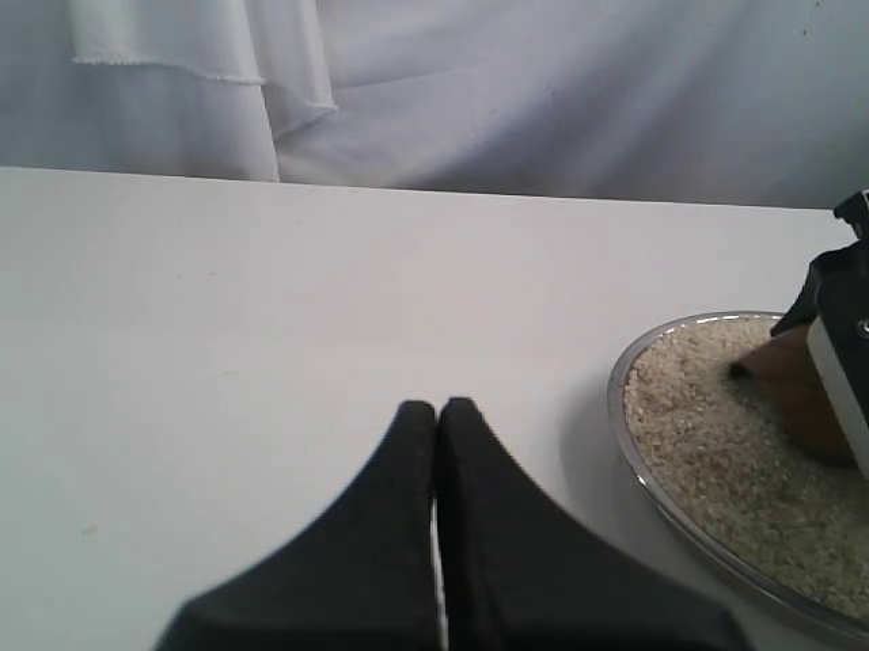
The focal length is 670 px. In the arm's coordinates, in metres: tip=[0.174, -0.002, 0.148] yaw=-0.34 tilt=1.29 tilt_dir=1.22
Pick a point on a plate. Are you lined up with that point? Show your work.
Plate: at (621, 407)
Going straight down, the gripper lands: below the picture
Offset right in the picture ≈ 0.103 m
Offset up in the picture ≈ 0.168 m
Picture right, in the arm's axes = (cos(yaw), sin(yaw)) = (cos(-0.34), sin(-0.34)) = (0.943, -0.333)
Picture up, in the arm's axes = (-sin(yaw), cos(yaw)) = (0.333, 0.943)
Move = offset right · picture right + offset up · picture up = 0.103 · (0.943, -0.333) + 0.168 · (0.333, 0.943) = (0.153, 0.124) m
Target = tip + move = (0.174, -0.002) + (0.153, 0.124) = (0.327, 0.122) m
Distance to move = √(0.153² + 0.124²) = 0.197 m
Lined up (within 0.02 m)? 0.197 ≥ 0.02, so no
